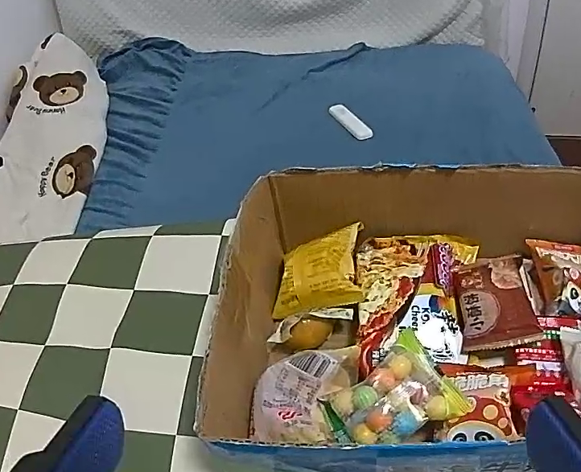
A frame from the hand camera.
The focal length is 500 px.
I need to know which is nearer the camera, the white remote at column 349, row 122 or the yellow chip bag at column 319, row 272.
the yellow chip bag

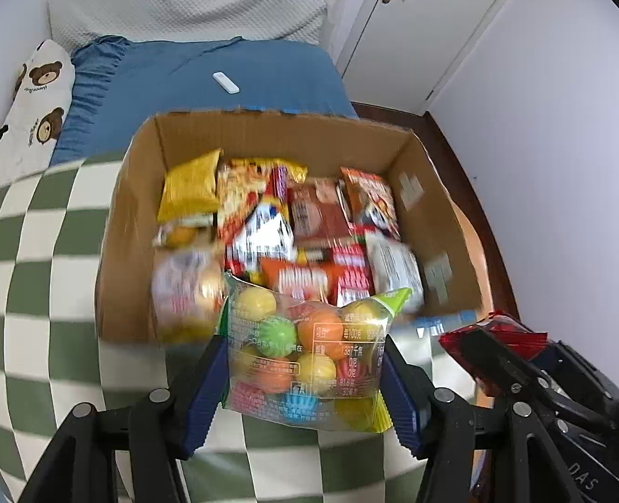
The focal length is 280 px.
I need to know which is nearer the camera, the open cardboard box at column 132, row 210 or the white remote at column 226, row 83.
the open cardboard box

